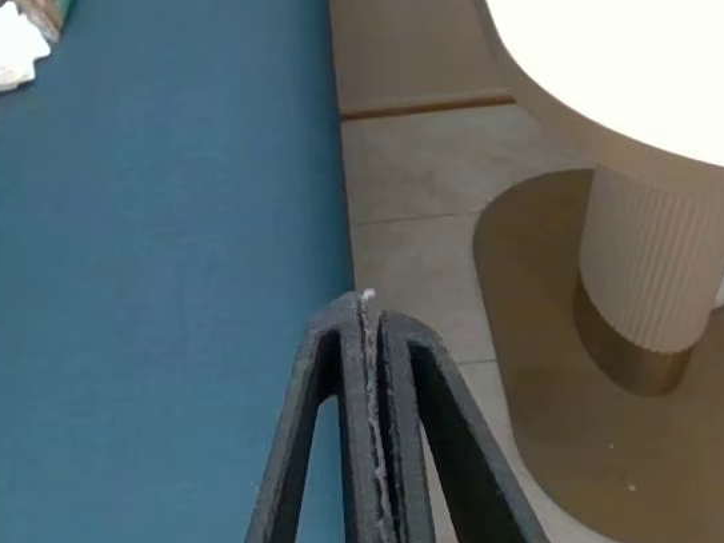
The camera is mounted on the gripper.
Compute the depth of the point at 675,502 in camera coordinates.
The z-distance from the camera to the point at 675,502 is 109.8 cm.
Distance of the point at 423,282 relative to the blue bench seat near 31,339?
Taking depth into account, the blue bench seat near 31,339 and the point at 423,282 are 77.4 cm apart.
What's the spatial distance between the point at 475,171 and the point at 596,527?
The point at 475,171 and the point at 596,527 are 72.0 cm apart.
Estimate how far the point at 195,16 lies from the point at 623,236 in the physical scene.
The distance of the point at 623,236 from the point at 195,16 is about 60.4 cm.
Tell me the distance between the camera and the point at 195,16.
In this image, the depth of the point at 195,16 is roughly 112.0 cm.
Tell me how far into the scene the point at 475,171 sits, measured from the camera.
From the lens, the point at 475,171 is about 159.2 cm away.
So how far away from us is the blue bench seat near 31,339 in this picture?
The range from the camera to the blue bench seat near 31,339 is 72.9 cm.
